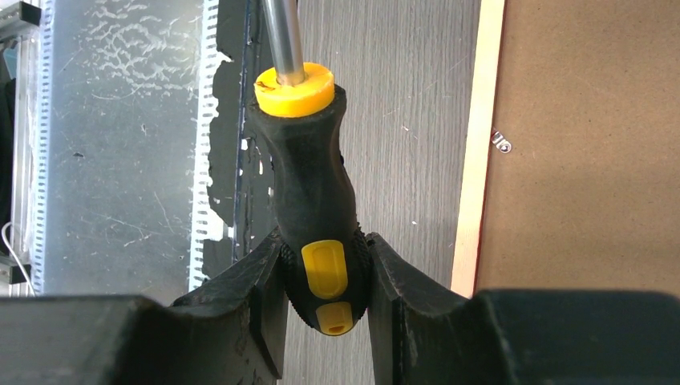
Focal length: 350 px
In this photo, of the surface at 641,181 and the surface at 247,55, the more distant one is the surface at 247,55.
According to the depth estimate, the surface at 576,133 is 0.225 meters from the camera.
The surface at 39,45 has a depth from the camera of 0.564 meters.
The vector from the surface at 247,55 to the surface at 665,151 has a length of 0.353 meters.
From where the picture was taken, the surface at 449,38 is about 0.272 meters away.
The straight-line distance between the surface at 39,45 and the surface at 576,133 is 0.756 meters.
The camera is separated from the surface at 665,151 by 0.205 meters.
